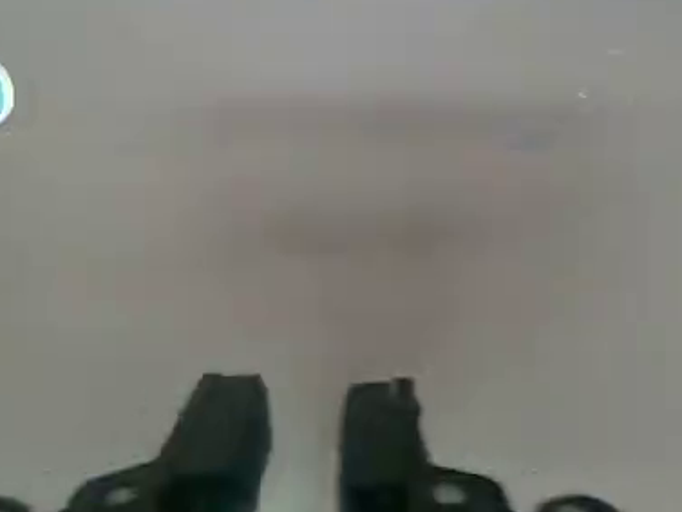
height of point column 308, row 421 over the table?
0.0 cm
